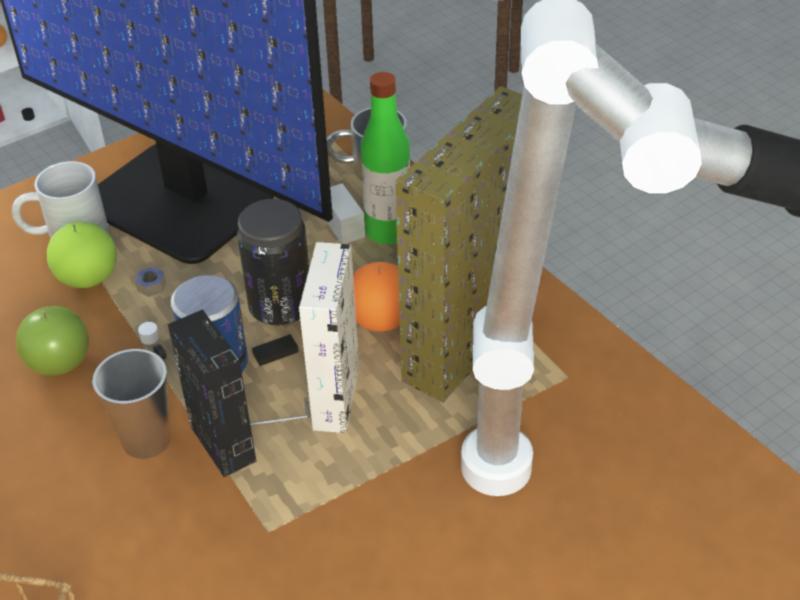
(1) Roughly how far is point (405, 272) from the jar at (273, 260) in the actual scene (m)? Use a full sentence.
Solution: Measured in 3D, the distance from point (405, 272) to the jar at (273, 260) is 0.19m.
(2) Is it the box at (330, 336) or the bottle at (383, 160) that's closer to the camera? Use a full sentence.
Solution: In the depth comparison of the box at (330, 336) and the bottle at (383, 160), the closer one is the box.
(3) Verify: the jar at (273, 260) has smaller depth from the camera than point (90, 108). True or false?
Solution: true
